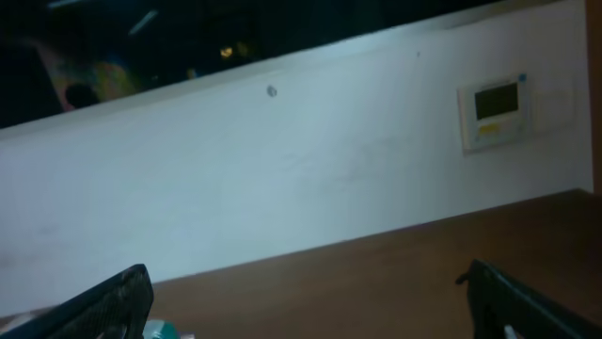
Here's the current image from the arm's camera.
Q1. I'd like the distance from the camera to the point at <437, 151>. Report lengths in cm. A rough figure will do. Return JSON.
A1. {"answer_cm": 60}

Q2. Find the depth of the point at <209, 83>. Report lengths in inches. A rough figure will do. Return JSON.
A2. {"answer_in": 22}

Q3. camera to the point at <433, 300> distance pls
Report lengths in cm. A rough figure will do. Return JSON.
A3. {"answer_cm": 43}

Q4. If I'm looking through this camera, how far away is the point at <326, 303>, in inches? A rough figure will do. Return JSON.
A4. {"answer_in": 19}

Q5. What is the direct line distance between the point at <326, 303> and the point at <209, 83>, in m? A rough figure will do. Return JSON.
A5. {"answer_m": 0.43}

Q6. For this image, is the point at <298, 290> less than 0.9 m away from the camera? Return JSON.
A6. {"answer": true}

